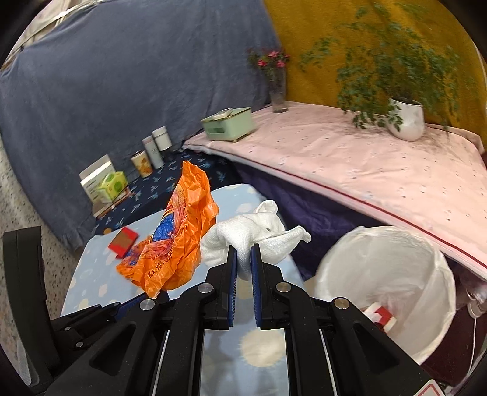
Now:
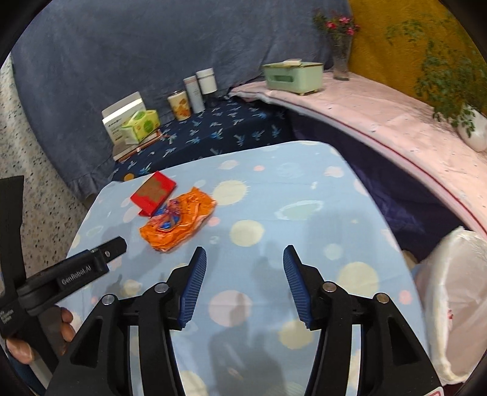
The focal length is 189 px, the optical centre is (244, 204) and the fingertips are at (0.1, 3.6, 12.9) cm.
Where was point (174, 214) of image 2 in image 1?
[137, 255]
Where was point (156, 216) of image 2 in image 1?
[126, 257]
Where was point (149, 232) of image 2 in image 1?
[122, 268]
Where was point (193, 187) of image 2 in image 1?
[148, 235]
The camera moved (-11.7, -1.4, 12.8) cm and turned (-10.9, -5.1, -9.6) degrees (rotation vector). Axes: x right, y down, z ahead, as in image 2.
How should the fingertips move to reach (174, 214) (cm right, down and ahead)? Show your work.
Same point in image 1: (137, 255)
Lens distortion: too large to triangulate
Estimated depth ≈ 29.9 cm
Right of the camera ≈ -11.7 cm
Down from the camera ≈ 1.7 cm
From the fingertips = (right, down, depth) - fingertips = (-11.7, 1.7, 29.9) - (0.1, 3.6, 12.9) = (-11.8, -1.9, 17.0) cm
Is that point where the fingertips would close? no
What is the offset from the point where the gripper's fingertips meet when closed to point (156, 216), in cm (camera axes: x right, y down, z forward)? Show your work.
Same point in image 1: (126, 257)
Lens distortion: too large to triangulate
Estimated depth ≈ 30.2 cm
Right of the camera ≈ -15.3 cm
Down from the camera ≈ 2.0 cm
From the fingertips = (right, down, depth) - fingertips = (-15.3, 2.0, 30.2) - (0.1, 3.6, 12.9) = (-15.4, -1.6, 17.3) cm
Is that point where the fingertips would close? no
